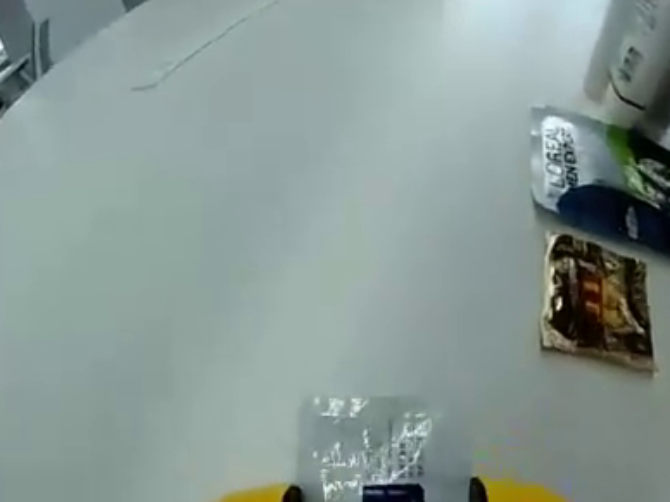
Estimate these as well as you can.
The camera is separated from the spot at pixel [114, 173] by twenty-four centimetres.
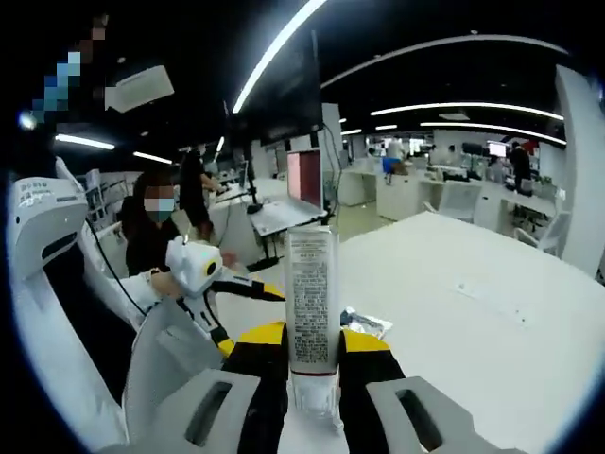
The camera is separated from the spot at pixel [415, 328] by thirty-six centimetres.
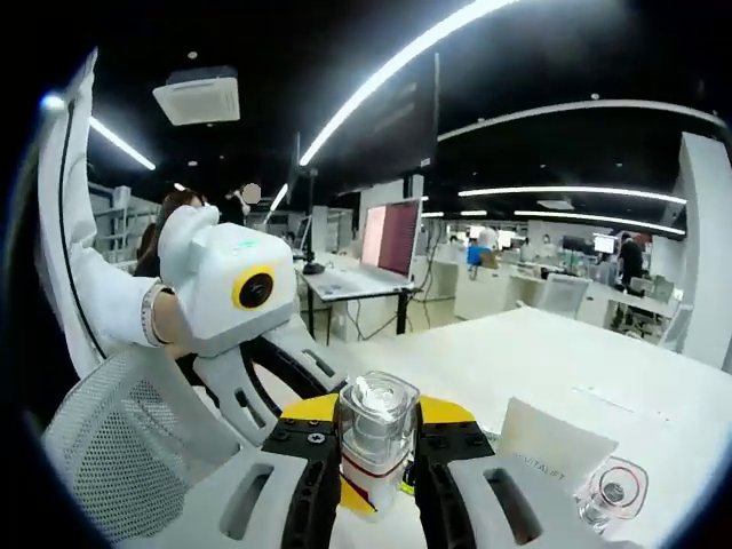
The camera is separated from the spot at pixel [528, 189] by three hundred eighty-two centimetres.
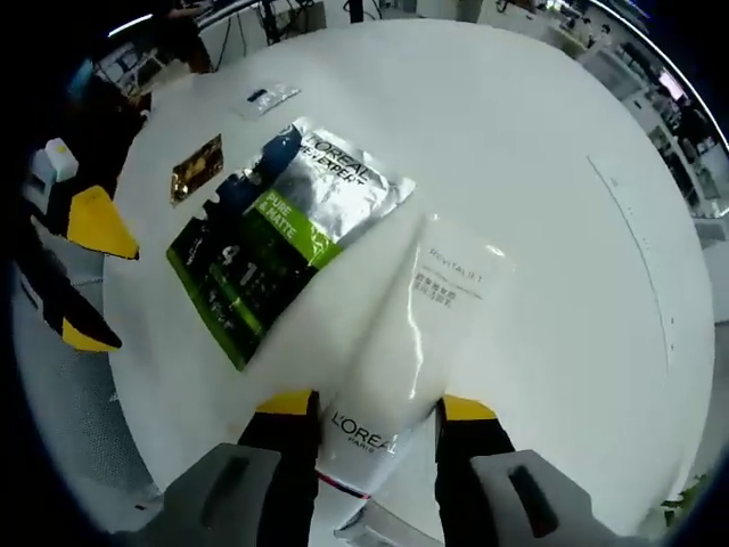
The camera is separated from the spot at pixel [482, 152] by sixteen centimetres.
